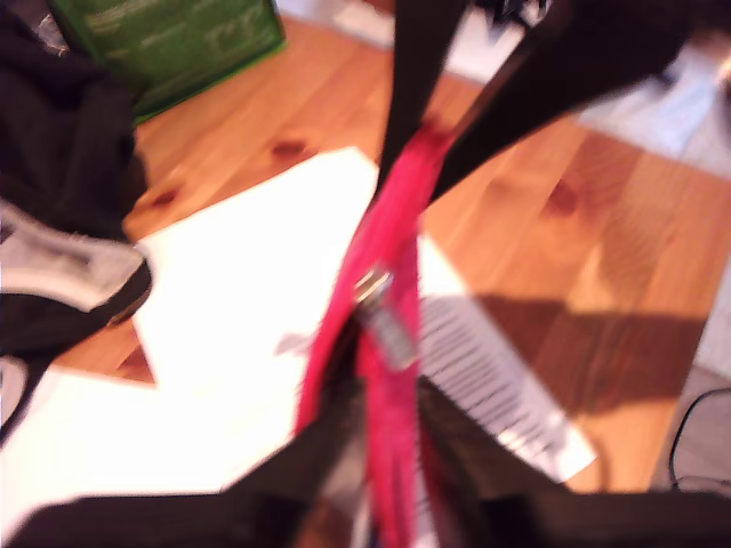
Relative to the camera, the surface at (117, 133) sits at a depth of 0.368 m.
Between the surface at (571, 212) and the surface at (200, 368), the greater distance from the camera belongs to the surface at (571, 212).
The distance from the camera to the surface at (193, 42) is 0.445 m.
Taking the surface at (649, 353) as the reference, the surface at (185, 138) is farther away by 0.115 m.
